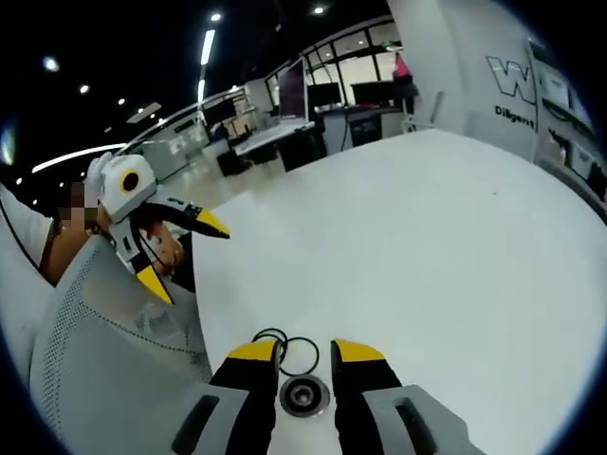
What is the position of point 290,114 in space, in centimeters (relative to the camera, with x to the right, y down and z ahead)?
(-5.8, -47.8, 64.8)

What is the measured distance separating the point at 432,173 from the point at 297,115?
471mm

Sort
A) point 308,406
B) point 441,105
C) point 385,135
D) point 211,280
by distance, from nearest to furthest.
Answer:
1. point 308,406
2. point 211,280
3. point 441,105
4. point 385,135

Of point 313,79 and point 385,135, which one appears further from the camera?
point 313,79

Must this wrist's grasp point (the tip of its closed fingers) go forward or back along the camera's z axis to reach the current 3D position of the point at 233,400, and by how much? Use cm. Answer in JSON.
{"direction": "back", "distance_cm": 8.0}

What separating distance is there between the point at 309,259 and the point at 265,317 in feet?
0.33

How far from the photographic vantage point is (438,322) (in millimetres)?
163

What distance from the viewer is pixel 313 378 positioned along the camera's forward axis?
14.1 cm

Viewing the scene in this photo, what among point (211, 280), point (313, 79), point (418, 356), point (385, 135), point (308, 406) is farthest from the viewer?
point (313, 79)

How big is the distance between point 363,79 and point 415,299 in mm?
3889

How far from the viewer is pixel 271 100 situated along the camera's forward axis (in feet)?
14.28

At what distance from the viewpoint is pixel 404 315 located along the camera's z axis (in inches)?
7.21

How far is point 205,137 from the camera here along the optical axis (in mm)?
4145

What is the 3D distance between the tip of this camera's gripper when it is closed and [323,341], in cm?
7.3

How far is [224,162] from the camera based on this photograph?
3.33 m

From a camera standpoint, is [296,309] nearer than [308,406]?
No

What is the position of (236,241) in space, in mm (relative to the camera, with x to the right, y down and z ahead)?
(-129, 1, 357)

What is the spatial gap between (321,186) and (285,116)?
1.573 feet

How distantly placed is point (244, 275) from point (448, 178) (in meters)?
0.48

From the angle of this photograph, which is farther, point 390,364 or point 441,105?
point 441,105

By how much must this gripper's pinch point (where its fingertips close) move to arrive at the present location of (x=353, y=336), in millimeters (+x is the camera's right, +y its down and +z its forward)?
(43, 34, 56)

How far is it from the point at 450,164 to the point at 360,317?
1.673 ft

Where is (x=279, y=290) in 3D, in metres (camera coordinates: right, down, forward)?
(-0.034, 0.064, 0.249)

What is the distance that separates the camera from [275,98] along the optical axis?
14.126 ft

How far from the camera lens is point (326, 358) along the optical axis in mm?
170

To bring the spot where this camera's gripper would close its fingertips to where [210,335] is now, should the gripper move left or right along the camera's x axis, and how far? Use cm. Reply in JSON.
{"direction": "left", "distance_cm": 12.6}

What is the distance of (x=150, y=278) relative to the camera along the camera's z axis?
16.3 cm
